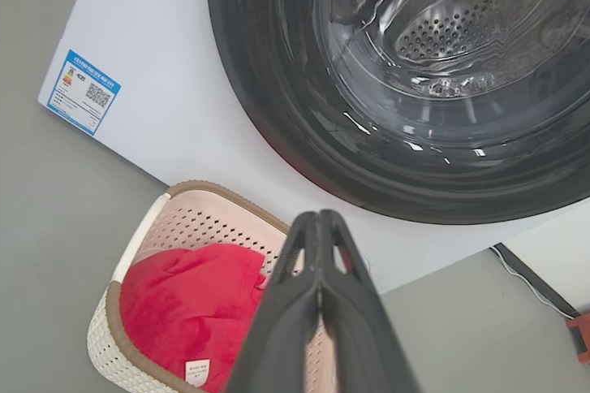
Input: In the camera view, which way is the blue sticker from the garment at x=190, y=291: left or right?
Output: Left
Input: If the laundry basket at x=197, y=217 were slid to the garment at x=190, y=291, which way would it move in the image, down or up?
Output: Down
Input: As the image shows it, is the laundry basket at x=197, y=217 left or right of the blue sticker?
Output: Right
